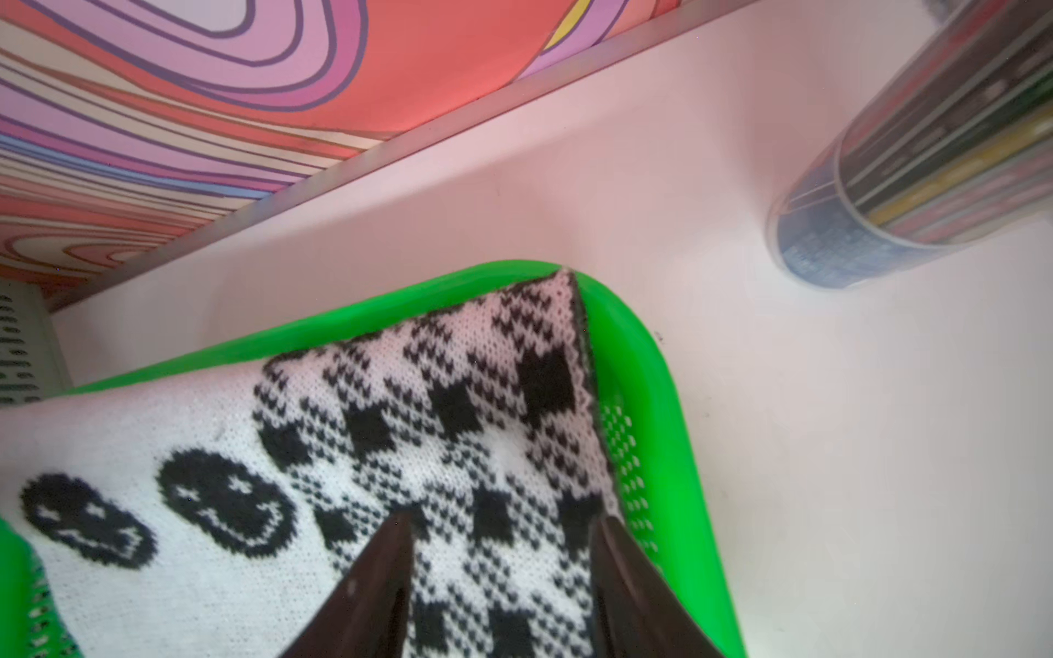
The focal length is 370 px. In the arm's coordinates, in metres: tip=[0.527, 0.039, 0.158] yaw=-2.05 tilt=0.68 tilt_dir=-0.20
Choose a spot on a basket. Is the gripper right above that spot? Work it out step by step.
Basket: pixel (660, 489)
Spot straight below the gripper: (533, 508)
Gap right in the picture ≈ 0.042 m
Gap up in the picture ≈ 0.004 m
Picture right, in the arm's axes = (cos(yaw), sin(yaw)) = (cos(-2.05), sin(-2.05)) = (-0.461, -0.887)
Picture up, in the arm's axes = (-sin(yaw), cos(yaw)) = (0.887, -0.461)
Move = gap right × picture right + gap up × picture up = 0.042 × (-0.461, -0.887) + 0.004 × (0.887, -0.461) = (-0.016, -0.039) m
Target = tip + move = (0.527, 0.039) + (-0.016, -0.039) = (0.511, 0.000) m
Length of the move = √((-0.016)² + (-0.039)²) = 0.042 m
Lined up (within 0.02 m)? 0.042 ≥ 0.02, so no
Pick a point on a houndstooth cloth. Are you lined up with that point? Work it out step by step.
Houndstooth cloth: pixel (199, 494)
Spot straight below the gripper: (533, 508)
Gap right in the picture ≈ -0.153 m
Gap up in the picture ≈ -0.006 m, ignoring height (the point only appears above the landing spot because of the viewpoint)
Picture right, in the arm's axes = (cos(yaw), sin(yaw)) = (cos(-2.05), sin(-2.05)) = (-0.461, -0.887)
Picture up, in the arm's axes = (-sin(yaw), cos(yaw)) = (0.887, -0.461)
Move = gap right × picture right + gap up × picture up = -0.153 × (-0.461, -0.887) + (-0.006) × (0.887, -0.461) = (0.065, 0.138) m
Target = tip + move = (0.527, 0.039) + (0.065, 0.138) = (0.592, 0.177) m
Length of the move = √(0.065² + 0.138²) = 0.153 m
Lined up (within 0.02 m)? 0.153 ≥ 0.02, so no
